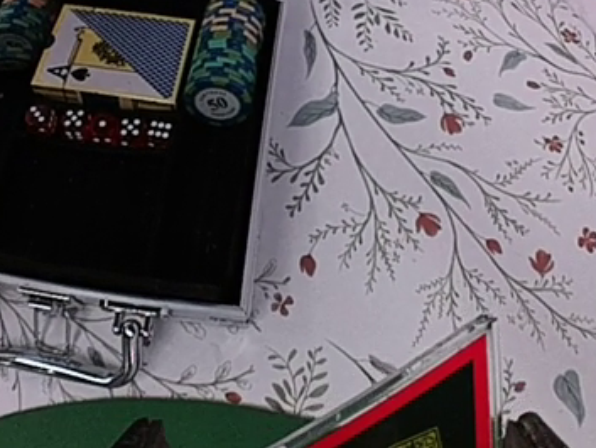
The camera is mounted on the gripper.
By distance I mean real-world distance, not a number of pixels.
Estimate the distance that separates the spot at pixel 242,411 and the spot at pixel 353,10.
27.7 cm
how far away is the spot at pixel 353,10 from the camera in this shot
38.9 cm
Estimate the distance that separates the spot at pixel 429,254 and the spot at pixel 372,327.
5.5 cm
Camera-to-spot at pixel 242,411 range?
27.8 cm
